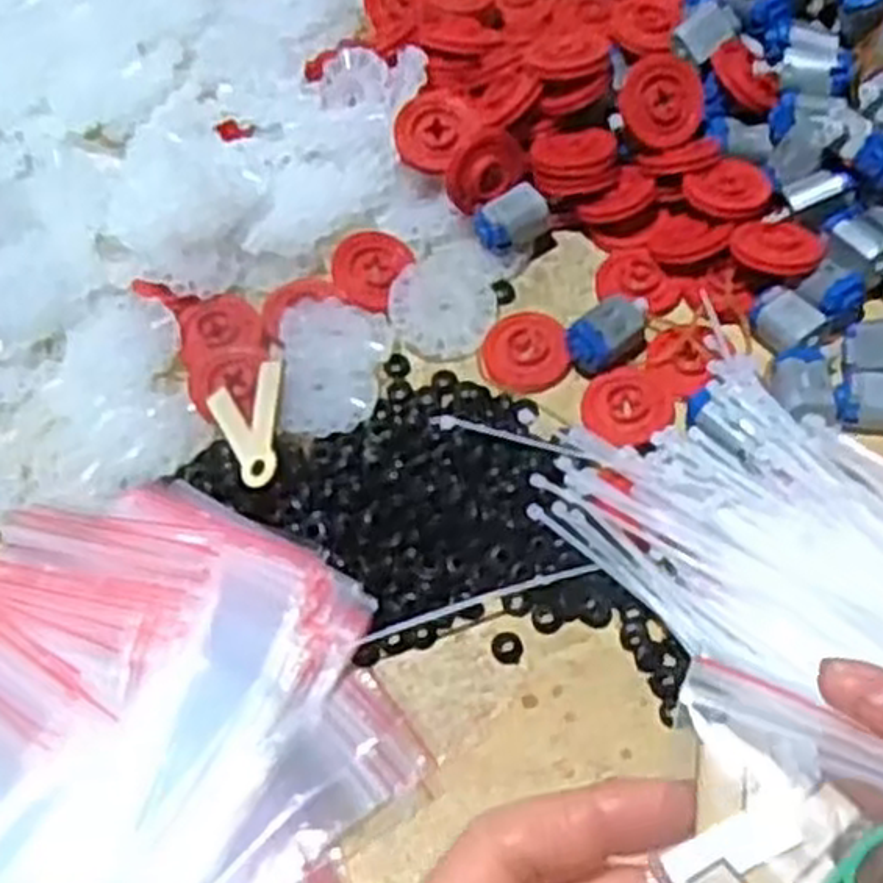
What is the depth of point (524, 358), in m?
0.408
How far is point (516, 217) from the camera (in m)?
0.419
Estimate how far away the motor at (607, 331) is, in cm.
40.4
